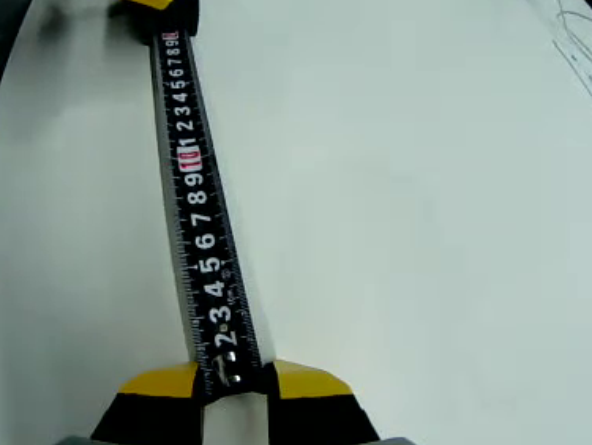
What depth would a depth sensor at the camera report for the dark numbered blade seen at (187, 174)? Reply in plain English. In camera coordinates, the dark numbered blade seen at (187, 174) has a depth of 0.140 meters.
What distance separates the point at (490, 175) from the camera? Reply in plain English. Relative to the camera, the point at (490, 175) sits at a depth of 0.185 meters.
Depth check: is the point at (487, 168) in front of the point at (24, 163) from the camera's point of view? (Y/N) N
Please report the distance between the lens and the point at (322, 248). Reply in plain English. The camera's distance to the point at (322, 248) comes out to 0.151 meters.
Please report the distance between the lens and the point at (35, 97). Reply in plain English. The photo places the point at (35, 97) at a depth of 0.156 meters.
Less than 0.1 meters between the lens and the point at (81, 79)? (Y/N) N
